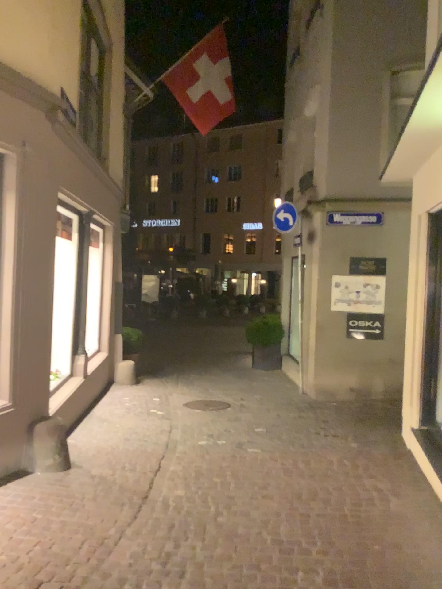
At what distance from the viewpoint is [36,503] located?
11.7ft

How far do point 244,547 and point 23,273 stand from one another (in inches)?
108

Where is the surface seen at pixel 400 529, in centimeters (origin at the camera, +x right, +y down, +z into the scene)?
(124, 165, 336)

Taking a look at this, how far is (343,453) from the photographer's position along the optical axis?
4961 mm

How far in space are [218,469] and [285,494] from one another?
787 millimetres

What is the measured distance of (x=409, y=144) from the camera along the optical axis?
420 cm

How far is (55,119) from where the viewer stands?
463 cm

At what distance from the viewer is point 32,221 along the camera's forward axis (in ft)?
13.9

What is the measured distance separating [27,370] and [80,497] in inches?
46.4

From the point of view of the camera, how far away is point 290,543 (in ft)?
10.3

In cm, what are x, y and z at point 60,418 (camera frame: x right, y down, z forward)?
(-155, 127, 475)

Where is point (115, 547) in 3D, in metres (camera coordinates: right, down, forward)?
(-0.66, 1.62, 3.06)

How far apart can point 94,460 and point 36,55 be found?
365 cm

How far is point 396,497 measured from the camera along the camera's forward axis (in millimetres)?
3889

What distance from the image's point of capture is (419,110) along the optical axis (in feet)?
11.0

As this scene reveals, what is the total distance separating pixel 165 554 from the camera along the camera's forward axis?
9.80ft
